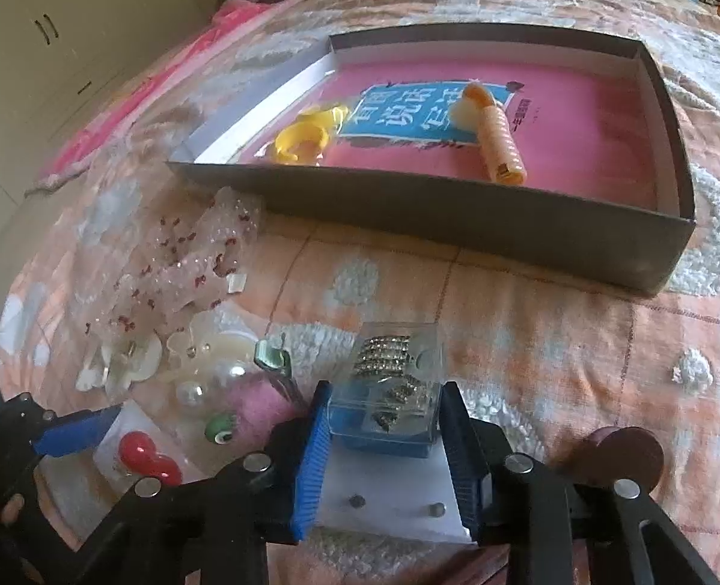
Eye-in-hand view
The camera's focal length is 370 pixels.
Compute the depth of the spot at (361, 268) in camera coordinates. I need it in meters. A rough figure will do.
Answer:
From the lens, the spot at (361, 268) is about 0.17 m away.
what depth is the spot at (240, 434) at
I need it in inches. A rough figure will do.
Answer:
Along the camera's viewing axis, the spot at (240, 434) is 5 in out.
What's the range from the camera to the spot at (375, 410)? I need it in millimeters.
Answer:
The camera is separated from the spot at (375, 410) by 109 mm.
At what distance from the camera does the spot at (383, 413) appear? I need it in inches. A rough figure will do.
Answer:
Measured from the camera, the spot at (383, 413) is 4 in away.
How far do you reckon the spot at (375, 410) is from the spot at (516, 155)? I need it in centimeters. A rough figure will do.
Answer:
The 3D distance between the spot at (375, 410) and the spot at (516, 155) comes to 13 cm.
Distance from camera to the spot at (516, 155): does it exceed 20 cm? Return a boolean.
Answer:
False
